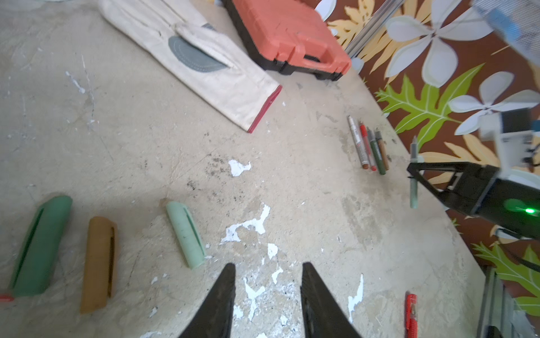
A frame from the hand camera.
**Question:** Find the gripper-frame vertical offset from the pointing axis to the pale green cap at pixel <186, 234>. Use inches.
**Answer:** down 1.3

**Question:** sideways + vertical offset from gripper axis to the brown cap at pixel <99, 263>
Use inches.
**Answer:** left 4.6, then down 1.0

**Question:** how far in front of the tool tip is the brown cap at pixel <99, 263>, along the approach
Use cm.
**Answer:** 2.6

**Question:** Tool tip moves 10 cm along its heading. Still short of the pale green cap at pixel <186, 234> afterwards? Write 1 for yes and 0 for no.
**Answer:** 0

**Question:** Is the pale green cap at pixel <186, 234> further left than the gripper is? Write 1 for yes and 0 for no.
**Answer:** 1

